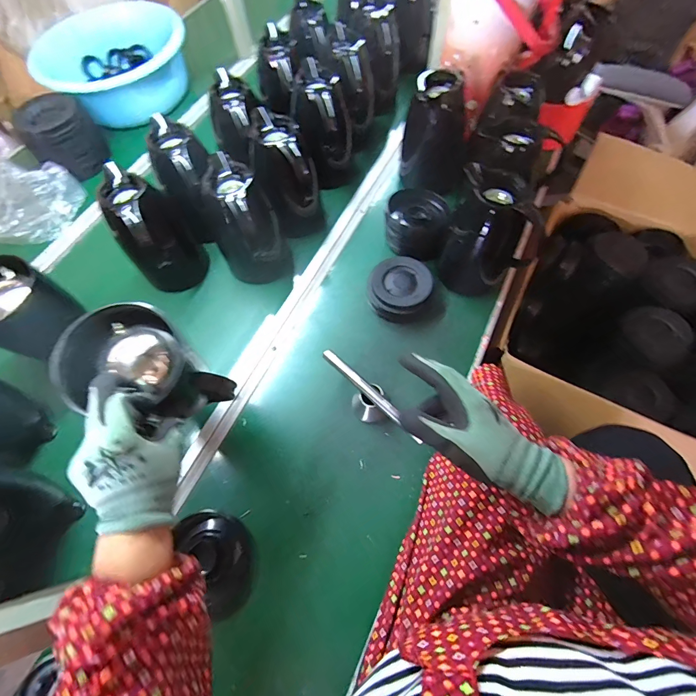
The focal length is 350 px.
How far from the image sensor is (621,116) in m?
1.161

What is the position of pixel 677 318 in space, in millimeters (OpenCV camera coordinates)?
(645, -58, 691)

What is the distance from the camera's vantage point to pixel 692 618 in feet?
0.917

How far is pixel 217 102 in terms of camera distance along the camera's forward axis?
2.236 feet

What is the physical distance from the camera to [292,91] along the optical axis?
2.323 feet

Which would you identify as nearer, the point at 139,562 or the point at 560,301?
the point at 139,562

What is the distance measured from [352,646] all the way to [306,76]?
3.139 feet

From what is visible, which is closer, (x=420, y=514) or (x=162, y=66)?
(x=420, y=514)

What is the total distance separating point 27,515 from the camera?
505 millimetres

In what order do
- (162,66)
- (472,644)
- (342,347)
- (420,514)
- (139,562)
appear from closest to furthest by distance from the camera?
(472,644) < (139,562) < (420,514) < (342,347) < (162,66)

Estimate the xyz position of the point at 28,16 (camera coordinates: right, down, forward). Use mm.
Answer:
(-1178, -1220, 1301)

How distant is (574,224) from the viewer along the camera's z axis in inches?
30.30

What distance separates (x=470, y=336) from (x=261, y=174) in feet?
1.630

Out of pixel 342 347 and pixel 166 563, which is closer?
pixel 166 563

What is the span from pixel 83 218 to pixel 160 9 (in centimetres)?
77.5

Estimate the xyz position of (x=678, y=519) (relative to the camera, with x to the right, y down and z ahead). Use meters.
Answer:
(0.267, 0.138, 0.285)

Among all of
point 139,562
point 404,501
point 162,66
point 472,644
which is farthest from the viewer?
point 162,66

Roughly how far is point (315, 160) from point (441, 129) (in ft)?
0.905

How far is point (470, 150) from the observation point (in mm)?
720

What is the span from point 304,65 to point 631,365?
0.882 m

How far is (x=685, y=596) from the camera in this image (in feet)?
0.910

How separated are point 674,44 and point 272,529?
1780 mm

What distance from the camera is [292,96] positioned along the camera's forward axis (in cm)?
71.1
